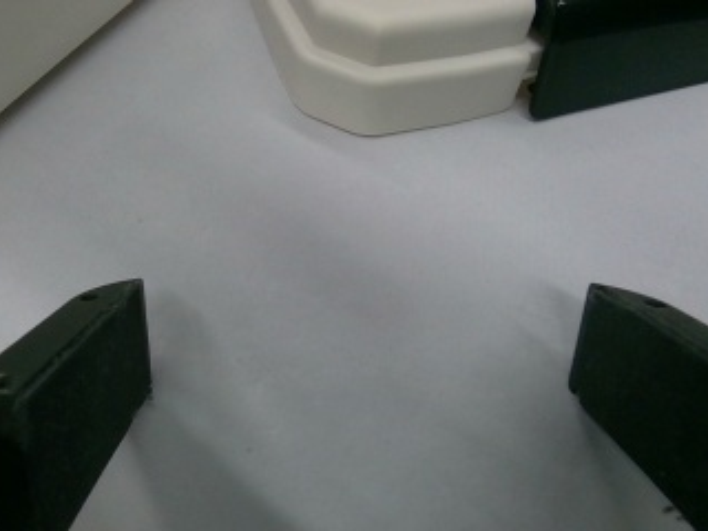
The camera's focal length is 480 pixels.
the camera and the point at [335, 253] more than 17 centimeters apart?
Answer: no
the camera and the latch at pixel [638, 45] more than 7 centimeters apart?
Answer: yes
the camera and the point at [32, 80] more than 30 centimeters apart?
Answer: no
